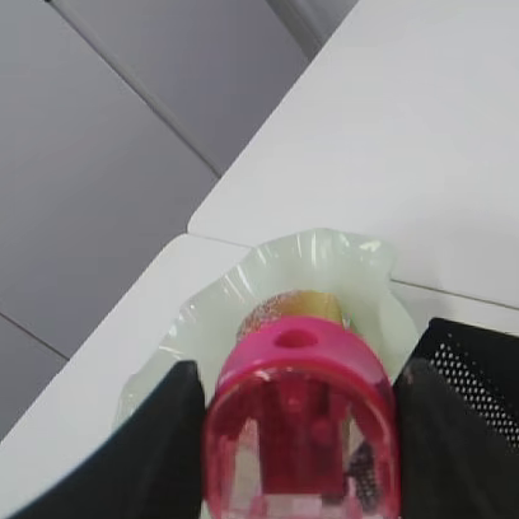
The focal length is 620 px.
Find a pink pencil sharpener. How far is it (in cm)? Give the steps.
Position in the image: (299, 440)
Edge pixels: (205, 427), (394, 427)
Size in pixels = 394 - 205 = 189 px
True size ~ 3.2 cm
Distance = focal length * true size / size in pixels = 620 * 3.2 / 189 = 10.5 cm
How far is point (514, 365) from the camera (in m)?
0.20
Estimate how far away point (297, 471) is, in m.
0.10
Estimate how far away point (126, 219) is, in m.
1.08
